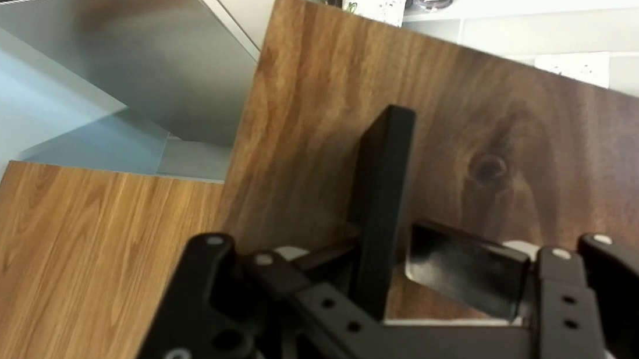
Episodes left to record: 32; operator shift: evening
- For my depth test, please say which of the point at (496, 106) and point (135, 3) is the farther object.
- point (135, 3)
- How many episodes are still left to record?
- There are 32 episodes left to record.
- Would you say point (254, 171) or point (411, 358) is farther from the camera?
- point (254, 171)
- Estimate depth: point (510, 114). Answer in cm.
- 17.6 centimeters
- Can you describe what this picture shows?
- A black robotic gripper reaches over a brown wooden surface, with a dark upright block-like shape near its jaws, a lighter wood surface to the left and pale surfaces in the background.
- Quick sanity check: point (617, 258) more than 20 centimeters out from the camera? Write 1 for yes and 0 for no.
- 0
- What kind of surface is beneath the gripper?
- It is a brown wooden surface with visible grain and a dark knot.
